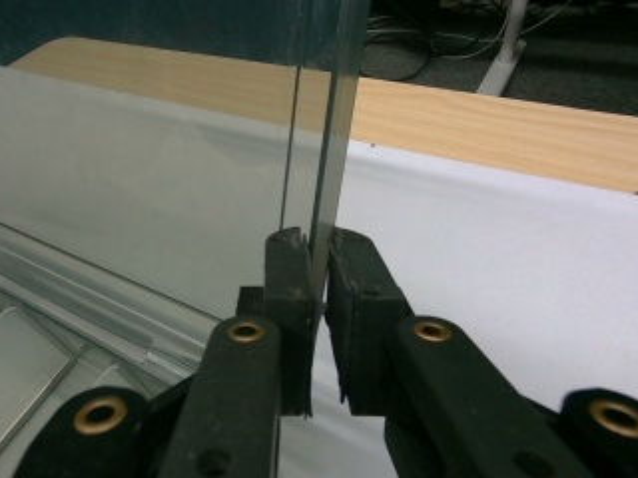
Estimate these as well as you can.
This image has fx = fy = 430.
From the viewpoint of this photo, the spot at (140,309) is 12.9cm away.
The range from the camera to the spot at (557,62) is 142.5cm.
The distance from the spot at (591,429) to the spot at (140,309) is 11.4cm.
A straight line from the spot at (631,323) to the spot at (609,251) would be 3.2cm long.
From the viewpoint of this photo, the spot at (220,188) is 10.2cm away.
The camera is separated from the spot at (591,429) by 5.8cm.
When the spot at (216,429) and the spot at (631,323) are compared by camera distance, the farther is the spot at (631,323).
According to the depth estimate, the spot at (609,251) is 18.4cm from the camera.
